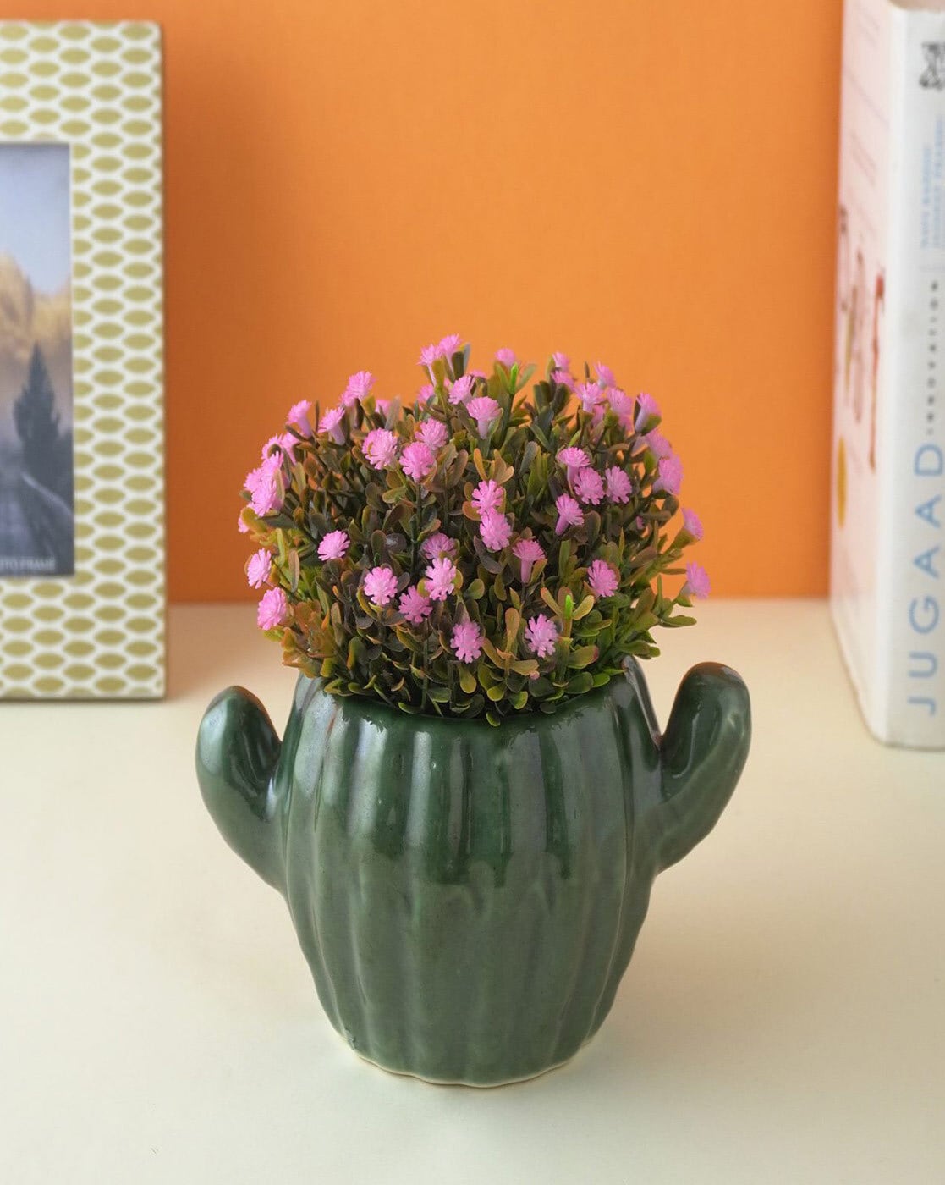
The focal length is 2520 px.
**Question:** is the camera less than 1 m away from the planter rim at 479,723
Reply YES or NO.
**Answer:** YES

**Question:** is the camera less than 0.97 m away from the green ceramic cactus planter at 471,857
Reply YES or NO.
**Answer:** YES

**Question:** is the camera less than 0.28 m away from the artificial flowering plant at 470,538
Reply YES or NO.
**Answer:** NO

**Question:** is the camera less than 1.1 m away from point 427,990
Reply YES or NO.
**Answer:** YES

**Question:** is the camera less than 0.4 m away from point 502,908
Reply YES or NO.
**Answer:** NO

